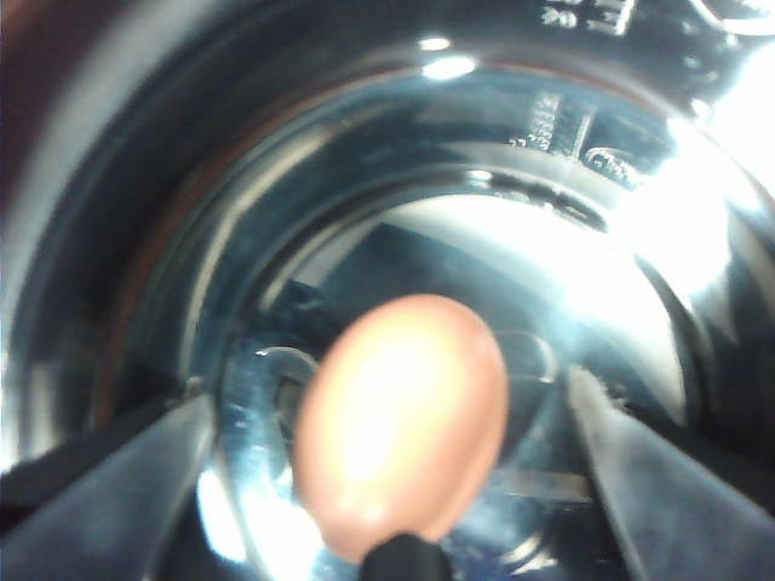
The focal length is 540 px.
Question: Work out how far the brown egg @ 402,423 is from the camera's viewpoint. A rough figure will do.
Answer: 0.09 m

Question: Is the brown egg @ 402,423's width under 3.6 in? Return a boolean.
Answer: true

